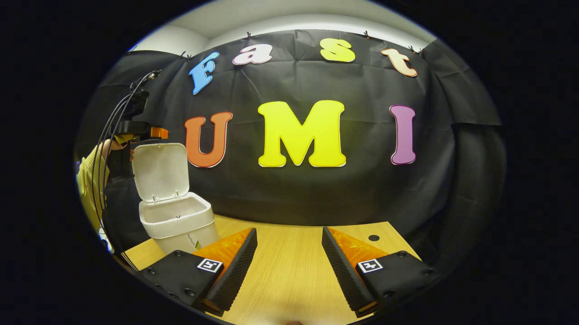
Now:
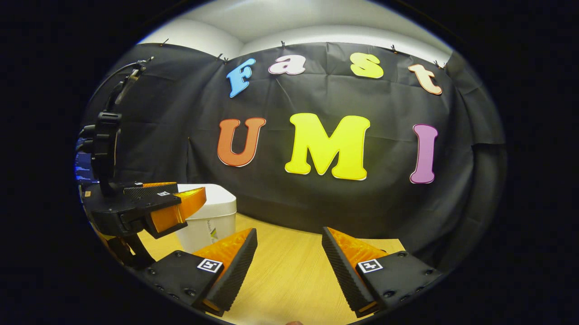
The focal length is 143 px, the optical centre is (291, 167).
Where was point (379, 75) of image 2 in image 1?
[351, 58]
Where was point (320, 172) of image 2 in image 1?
[296, 163]
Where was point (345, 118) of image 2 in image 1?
[317, 103]
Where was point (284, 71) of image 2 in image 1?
[249, 61]
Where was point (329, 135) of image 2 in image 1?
[302, 122]
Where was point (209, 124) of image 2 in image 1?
[174, 126]
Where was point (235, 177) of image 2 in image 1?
[208, 178]
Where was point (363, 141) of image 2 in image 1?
[338, 125]
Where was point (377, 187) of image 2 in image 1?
[358, 171]
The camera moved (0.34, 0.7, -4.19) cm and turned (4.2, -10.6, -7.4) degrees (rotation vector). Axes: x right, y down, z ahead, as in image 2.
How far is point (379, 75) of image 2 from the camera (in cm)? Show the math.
Match in image 1: (351, 58)
Lens distortion: too large to triangulate
Depth by eye ≈ 49.9 cm
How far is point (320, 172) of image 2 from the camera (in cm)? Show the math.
Match in image 1: (296, 163)
Lens distortion: small
Corrected for the turn = (296, 163) rotated by (-4.2, 10.6, 7.4) degrees = (323, 176)
Shift in y = 176 - 172 = 4 px, too small to triangulate
Depth by eye ≈ 60.8 cm
